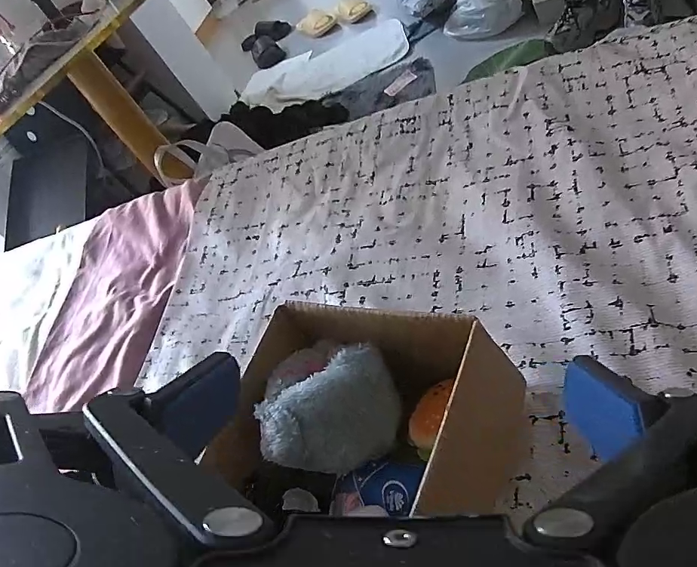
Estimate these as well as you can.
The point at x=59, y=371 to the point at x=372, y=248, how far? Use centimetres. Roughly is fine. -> Somewhere around 46 cm.
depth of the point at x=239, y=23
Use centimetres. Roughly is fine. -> Roughly 251 cm.
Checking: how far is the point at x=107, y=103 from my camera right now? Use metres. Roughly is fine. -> The camera is 0.99 m from the point at x=107, y=103.
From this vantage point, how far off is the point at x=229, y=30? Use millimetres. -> Its depth is about 2507 mm.
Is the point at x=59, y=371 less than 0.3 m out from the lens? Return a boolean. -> False
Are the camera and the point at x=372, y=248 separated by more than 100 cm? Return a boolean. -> False
